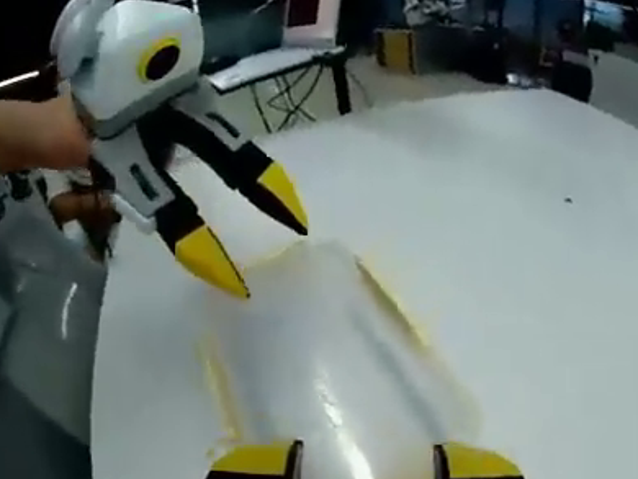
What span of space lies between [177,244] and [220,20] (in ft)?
19.660

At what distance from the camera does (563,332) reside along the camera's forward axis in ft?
0.723

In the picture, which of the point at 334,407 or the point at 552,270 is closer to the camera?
the point at 334,407

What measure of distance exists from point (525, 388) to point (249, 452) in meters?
0.200

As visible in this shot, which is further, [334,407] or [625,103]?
[625,103]

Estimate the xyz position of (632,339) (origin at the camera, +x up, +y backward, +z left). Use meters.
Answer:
(-0.073, -0.194, -0.262)

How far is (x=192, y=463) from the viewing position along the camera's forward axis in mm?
198

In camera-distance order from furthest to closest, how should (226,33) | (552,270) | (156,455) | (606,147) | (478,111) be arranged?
(226,33)
(478,111)
(606,147)
(552,270)
(156,455)

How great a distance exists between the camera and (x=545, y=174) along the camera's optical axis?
422mm

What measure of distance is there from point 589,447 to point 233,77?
0.797 m

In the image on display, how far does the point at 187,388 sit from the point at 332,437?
13.0 centimetres

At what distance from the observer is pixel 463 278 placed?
11.41 inches

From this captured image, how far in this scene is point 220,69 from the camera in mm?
826

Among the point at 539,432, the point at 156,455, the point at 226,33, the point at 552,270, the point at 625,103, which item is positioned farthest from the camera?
the point at 226,33

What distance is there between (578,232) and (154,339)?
46.4 centimetres

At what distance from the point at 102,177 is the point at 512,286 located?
323mm

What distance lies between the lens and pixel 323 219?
403mm

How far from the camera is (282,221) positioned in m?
0.226

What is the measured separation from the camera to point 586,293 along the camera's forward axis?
0.245 m

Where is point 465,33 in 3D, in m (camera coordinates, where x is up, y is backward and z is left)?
(3.079, -4.055, -1.955)

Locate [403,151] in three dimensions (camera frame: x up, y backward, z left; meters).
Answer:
(0.143, -0.527, -0.129)

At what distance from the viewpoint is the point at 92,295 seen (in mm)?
397

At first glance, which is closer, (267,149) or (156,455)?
(156,455)
